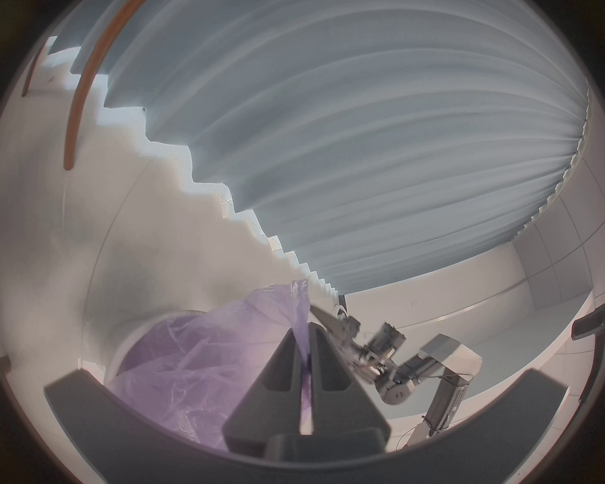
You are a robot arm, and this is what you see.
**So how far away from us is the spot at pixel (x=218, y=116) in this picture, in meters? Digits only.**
0.337

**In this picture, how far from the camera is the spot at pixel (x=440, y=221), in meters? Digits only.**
0.780

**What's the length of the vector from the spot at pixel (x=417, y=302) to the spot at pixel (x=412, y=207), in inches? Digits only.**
60.2

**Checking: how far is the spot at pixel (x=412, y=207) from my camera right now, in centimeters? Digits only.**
67.9

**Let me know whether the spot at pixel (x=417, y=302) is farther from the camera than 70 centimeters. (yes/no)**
Yes

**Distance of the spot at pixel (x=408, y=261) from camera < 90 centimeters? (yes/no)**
No

